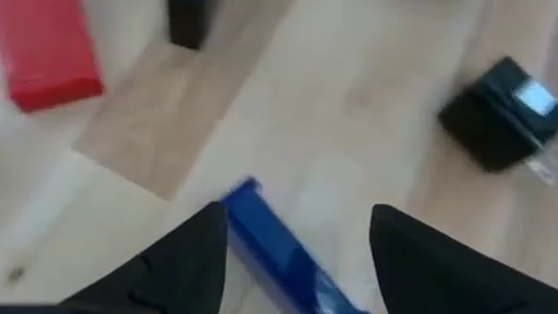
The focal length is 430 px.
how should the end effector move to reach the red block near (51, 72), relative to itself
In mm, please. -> Left: 91 mm; up: 25 mm; forward: 68 mm.
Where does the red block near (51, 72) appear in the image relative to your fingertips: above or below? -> Above.
